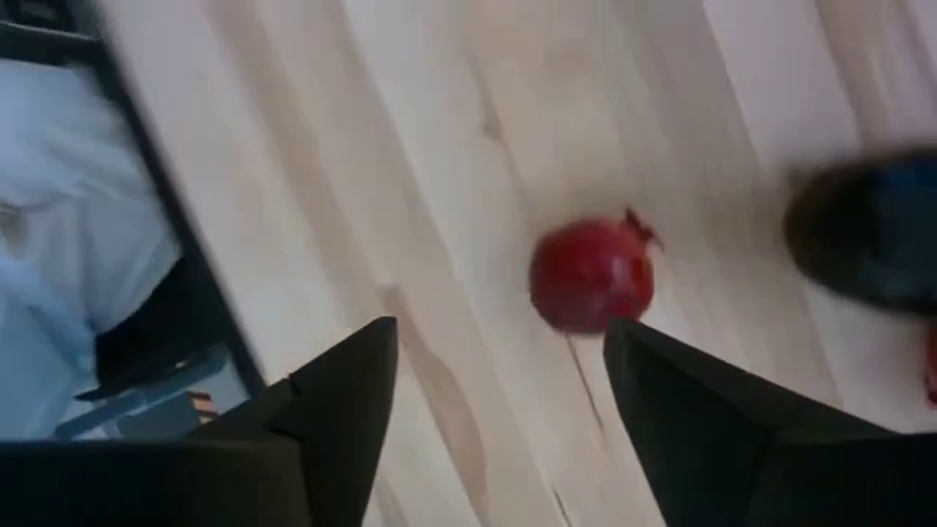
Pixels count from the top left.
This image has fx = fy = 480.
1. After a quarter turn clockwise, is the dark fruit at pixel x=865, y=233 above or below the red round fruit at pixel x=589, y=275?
Below.
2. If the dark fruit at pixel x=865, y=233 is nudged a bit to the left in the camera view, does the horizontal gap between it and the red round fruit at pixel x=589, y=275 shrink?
Yes.
